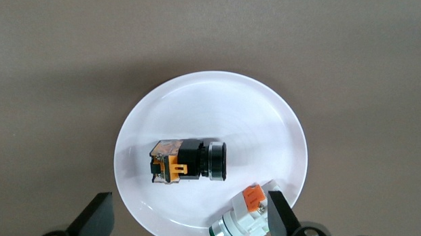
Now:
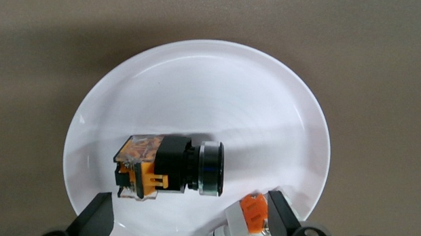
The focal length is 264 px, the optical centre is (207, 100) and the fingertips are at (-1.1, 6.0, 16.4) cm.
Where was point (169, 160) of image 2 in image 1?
[188, 154]
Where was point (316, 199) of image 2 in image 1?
[301, 188]
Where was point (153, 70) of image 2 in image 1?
[175, 92]
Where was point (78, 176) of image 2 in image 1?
[123, 169]
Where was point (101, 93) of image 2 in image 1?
[139, 110]
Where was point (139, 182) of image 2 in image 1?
[167, 170]
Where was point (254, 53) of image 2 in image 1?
[245, 78]
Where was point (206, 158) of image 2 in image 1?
[213, 153]
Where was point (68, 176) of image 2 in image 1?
[116, 169]
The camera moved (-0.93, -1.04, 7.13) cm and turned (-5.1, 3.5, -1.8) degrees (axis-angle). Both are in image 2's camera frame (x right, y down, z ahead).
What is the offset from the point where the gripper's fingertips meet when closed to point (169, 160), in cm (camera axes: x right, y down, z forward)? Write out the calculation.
Same point in image 1: (188, 154)
Lens distortion: small
Corrected for the turn = (188, 154) rotated by (5.1, -3.5, 1.8) degrees = (171, 129)
Shift in y = 129 − 160 = -31 px
Pixels from centre = 129 − 100 = 29 px
Depth = (focal length × move down − pixels from centre × move ahead) / shift = (264 × (-1.04) − 29 × 7.13) / (-31) = (-274.56 − 206.77) / (-31) = -481.33 / (-31) = 15.5 cm
Right of the camera = (x − centre x) × depth / focal length = (169 − 207) × 15.5 / 264 = -2.2 cm
Down from the camera = (y − centre y) × depth / focal length = (160 − 100) × 15.5 / 264 = 3.5 cm
Offset = (right, down, depth) − fingertips = (-2.2, 3.5, 15.5) − (-1.1, 6.0, 16.4) = (-1.1, -2.5, -0.9) cm
Would closing now pinch that exact spot? no
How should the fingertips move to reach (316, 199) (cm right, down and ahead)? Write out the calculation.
Same point in image 1: (301, 188)
Lens distortion: small
Corrected for the turn = (301, 188) rotated by (5.1, -3.5, 1.8) degrees = (279, 164)
Shift in x = 279 − 316 = -37 px
Pixels from centre = 279 − 207 = 72 px
Depth = (focal length × move right − pixels from centre × move ahead) / shift = (264 × (-0.93) − 72 × 7.13) / (-37) = (-245.52 − 513.36) / (-37) = -758.88 / (-37) = 20.5 cm
Right of the camera ≈ 8.6 cm
Down from the camera ≈ 7.8 cm
Offset = (right, down, depth) − fingertips = (8.6, 7.8, 20.5) − (-1.1, 6.0, 16.4) = (9.7, 1.8, 4.1) cm
Would closing now pinch that exact spot? no
